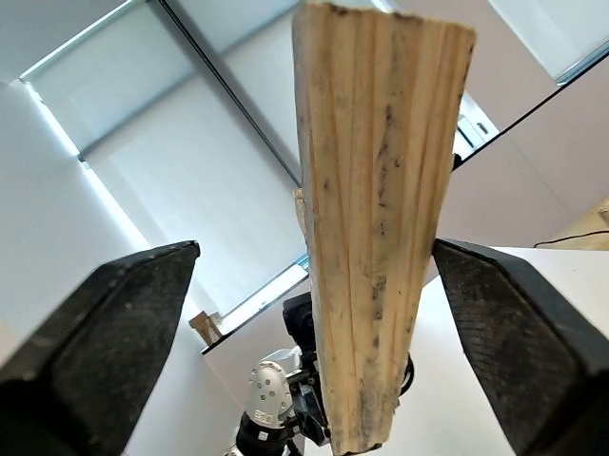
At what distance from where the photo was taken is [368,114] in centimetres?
7.1

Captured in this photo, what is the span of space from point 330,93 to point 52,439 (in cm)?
8.7

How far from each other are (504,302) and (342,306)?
4.6cm

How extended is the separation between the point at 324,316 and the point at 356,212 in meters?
0.039

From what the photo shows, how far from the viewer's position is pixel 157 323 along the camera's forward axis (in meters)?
0.075

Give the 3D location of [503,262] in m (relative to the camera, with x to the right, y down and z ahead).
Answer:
(0.044, 0.006, 0.067)

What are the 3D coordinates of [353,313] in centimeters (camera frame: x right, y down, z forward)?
(1.4, 2.6, 9.6)

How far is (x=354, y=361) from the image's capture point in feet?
0.354

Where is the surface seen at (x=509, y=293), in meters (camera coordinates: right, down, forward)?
(0.042, 0.012, 0.062)

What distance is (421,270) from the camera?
0.309ft

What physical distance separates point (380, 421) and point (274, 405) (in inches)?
8.36

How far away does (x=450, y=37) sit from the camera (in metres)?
0.067

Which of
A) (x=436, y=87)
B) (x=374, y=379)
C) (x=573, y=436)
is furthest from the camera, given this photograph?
(x=374, y=379)

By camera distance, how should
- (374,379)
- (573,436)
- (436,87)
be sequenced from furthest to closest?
(374,379), (436,87), (573,436)

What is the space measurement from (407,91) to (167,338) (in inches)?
3.53

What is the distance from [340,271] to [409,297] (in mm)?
28

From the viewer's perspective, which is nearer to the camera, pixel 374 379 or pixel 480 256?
pixel 480 256

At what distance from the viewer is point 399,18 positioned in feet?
0.207

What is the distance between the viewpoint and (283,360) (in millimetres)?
320

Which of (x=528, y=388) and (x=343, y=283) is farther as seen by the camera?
(x=343, y=283)

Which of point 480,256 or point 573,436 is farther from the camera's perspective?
point 480,256

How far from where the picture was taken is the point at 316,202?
0.079m

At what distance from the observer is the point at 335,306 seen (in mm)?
95
